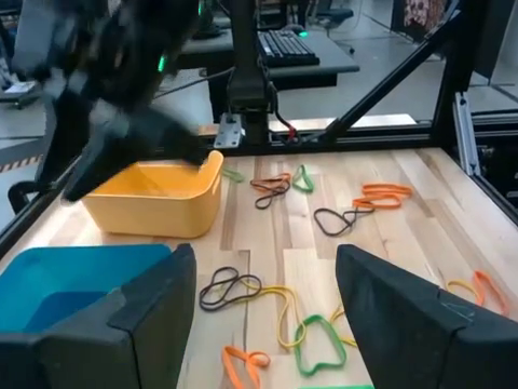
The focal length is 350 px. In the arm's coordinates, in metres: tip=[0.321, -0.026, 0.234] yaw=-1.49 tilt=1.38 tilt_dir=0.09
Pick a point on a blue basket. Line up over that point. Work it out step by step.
Blue basket: at (56, 279)
Where the gripper would land: below the picture
Gap right in the picture ≈ -0.245 m
Gap up in the picture ≈ 0.230 m
Picture right, in the arm's axes = (cos(yaw), sin(yaw)) = (cos(-1.49), sin(-1.49)) = (0.081, -0.997)
Picture up, in the arm's axes = (-sin(yaw), cos(yaw)) = (0.997, 0.081)
Move = gap right · picture right + gap up · picture up = -0.245 · (0.081, -0.997) + 0.230 · (0.997, 0.081) = (0.209, 0.263) m
New position = tip + move = (0.321, -0.026) + (0.209, 0.263) = (0.530, 0.237) m
Distance to move = √(0.209² + 0.263²) = 0.336 m
Lined up before moving (within 0.02 m)? 0.336 ≥ 0.02, so no
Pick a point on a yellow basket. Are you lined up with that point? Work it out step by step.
Yellow basket: at (160, 199)
Where the gripper would land: below the picture
Gap right in the picture ≈ -0.120 m
Gap up in the picture ≈ 0.306 m
Picture right, in the arm's axes = (cos(yaw), sin(yaw)) = (cos(-1.49), sin(-1.49)) = (0.081, -0.997)
Picture up, in the arm's axes = (-sin(yaw), cos(yaw)) = (0.997, 0.081)
Move = gap right · picture right + gap up · picture up = -0.120 · (0.081, -0.997) + 0.306 · (0.997, 0.081) = (0.295, 0.144) m
New position = tip + move = (0.321, -0.026) + (0.295, 0.144) = (0.616, 0.118) m
Distance to move = √(0.295² + 0.144²) = 0.328 m
Lined up (within 0.02 m)? 0.328 ≥ 0.02, so no
